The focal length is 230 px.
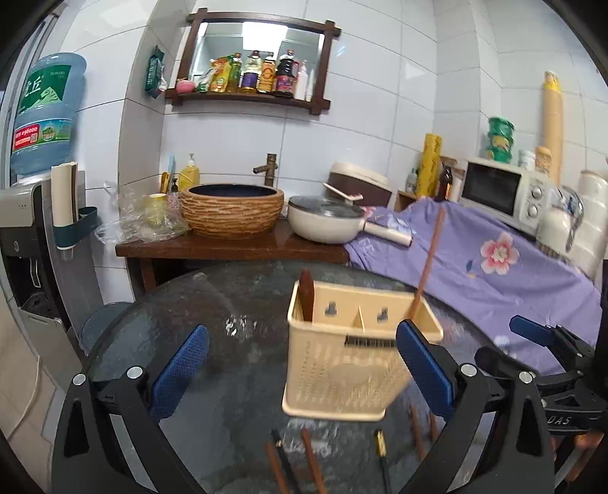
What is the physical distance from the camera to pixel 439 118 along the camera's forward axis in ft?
3.474

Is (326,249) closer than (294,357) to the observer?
No

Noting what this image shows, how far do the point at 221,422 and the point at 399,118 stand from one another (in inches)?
57.15

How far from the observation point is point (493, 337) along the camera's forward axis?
47.0cm

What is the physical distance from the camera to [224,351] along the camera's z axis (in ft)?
1.068

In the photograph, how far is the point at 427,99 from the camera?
1.046 meters

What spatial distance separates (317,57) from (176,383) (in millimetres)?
1316

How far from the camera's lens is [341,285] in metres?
0.572

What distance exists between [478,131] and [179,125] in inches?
58.22

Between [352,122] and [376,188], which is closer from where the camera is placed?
[376,188]

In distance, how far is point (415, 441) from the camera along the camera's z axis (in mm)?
199

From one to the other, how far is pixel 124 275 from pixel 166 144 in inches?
24.92

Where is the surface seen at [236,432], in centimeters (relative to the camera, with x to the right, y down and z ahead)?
(-7.8, 20.6, 20.5)

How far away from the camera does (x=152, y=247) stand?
2.042 ft

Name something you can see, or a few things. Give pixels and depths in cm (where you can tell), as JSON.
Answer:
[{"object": "utensil holder", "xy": [342, 353], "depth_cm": 18.7}, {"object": "long stick", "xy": [428, 262], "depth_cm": 23.4}, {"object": "short spoon", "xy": [306, 298], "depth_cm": 23.0}, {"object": "loose chopsticks", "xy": [314, 462]}, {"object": "glass desk", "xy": [228, 304]}]

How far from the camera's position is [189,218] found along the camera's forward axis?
0.706 meters

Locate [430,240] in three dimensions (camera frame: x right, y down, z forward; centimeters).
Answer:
(49.4, -5.9, 81.3)

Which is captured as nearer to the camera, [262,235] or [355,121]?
[262,235]
